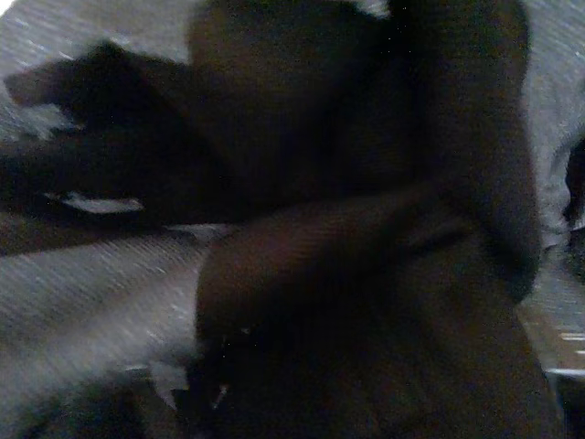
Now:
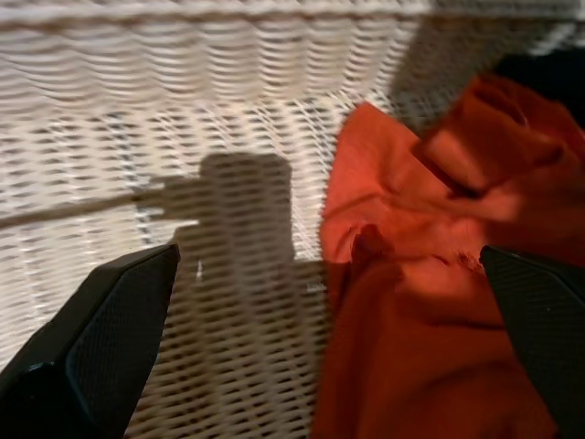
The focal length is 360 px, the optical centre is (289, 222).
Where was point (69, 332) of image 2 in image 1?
on the gripper
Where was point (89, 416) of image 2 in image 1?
on the gripper
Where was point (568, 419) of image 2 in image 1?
on the gripper
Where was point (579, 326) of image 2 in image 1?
on the gripper
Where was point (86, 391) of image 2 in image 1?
on the gripper
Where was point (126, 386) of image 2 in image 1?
on the gripper
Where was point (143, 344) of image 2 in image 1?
on the gripper
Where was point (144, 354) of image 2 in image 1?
on the gripper
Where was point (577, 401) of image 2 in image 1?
on the gripper
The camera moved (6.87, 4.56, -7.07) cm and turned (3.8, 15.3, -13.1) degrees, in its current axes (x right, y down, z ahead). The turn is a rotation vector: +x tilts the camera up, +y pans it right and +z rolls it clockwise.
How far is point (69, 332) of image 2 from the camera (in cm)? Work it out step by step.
In image 1: it moves with the camera, so can't triangulate
Depth ~ 6.3 cm
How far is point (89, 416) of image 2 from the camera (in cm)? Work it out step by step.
In image 1: it moves with the camera, so can't triangulate
Depth ~ 6.3 cm
